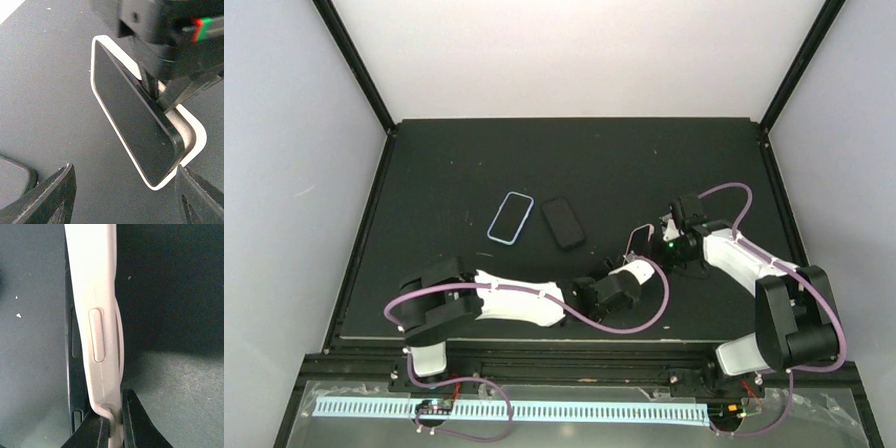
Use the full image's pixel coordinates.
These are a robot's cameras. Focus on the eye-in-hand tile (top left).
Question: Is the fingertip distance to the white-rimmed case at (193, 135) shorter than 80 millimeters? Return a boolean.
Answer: true

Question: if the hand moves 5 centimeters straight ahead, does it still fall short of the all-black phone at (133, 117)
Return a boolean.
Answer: true

